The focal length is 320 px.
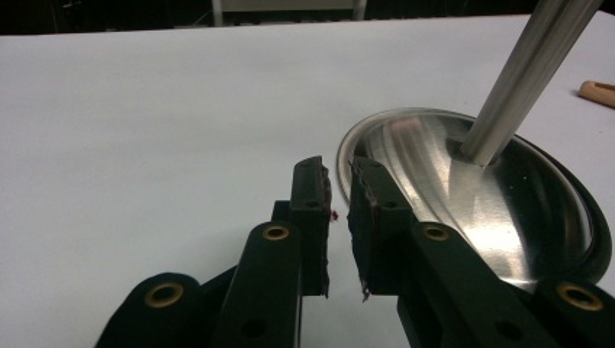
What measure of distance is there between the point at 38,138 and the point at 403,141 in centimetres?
21.7

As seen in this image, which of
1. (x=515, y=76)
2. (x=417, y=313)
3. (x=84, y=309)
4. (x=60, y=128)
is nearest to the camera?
(x=417, y=313)

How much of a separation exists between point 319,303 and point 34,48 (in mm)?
306

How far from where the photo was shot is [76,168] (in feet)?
0.542

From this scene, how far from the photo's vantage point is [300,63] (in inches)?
11.00

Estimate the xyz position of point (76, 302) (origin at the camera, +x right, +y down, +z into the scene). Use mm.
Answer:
(-86, 48, 116)

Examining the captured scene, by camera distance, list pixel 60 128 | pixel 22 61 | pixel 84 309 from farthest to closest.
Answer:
1. pixel 22 61
2. pixel 60 128
3. pixel 84 309

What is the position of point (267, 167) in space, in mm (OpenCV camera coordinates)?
(-23, -4, 178)

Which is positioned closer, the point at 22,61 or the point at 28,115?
the point at 28,115

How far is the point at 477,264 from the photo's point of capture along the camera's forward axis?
60mm

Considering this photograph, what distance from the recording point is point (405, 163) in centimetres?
18.3

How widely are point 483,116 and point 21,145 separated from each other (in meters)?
0.248

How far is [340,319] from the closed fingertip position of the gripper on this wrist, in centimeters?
5.4

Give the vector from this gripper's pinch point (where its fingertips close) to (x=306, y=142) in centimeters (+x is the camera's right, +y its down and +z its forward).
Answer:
(-1.0, -2.2, 8.6)

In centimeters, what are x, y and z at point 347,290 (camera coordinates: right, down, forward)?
(1.6, 4.8, 12.9)

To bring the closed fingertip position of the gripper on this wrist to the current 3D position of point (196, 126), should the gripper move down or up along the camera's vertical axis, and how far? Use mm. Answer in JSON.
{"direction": "up", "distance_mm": 32}

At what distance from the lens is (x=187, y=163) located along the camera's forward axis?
17.5cm

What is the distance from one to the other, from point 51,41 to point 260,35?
0.180 m

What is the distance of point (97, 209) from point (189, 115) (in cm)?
8.5

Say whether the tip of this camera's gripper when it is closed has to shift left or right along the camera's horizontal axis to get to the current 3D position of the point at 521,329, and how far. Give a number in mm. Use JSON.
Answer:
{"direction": "right", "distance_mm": 22}

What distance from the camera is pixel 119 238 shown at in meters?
0.137

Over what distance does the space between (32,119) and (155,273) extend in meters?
0.145

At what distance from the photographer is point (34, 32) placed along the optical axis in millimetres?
1027

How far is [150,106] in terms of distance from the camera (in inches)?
8.35

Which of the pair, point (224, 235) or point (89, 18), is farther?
point (89, 18)

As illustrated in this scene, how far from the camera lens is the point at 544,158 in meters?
0.200
